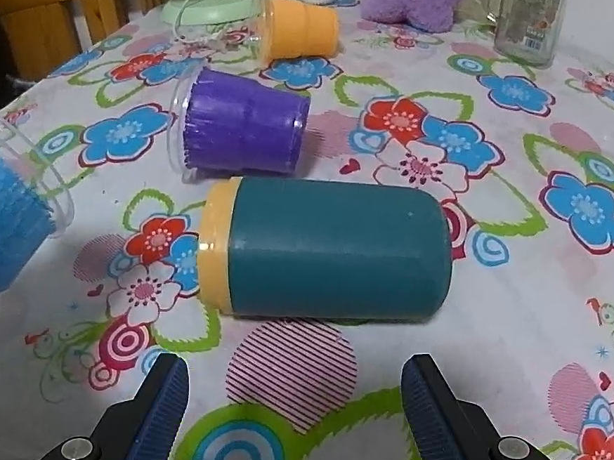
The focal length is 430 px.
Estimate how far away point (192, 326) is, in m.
0.210
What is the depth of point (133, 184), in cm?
28.9
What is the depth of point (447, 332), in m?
0.202
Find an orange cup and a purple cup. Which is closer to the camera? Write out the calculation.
Orange cup: pixel (291, 27), depth ~ 36.9 cm
Purple cup: pixel (236, 126), depth ~ 24.6 cm
Depths: 24.6 < 36.9
Closer: purple cup
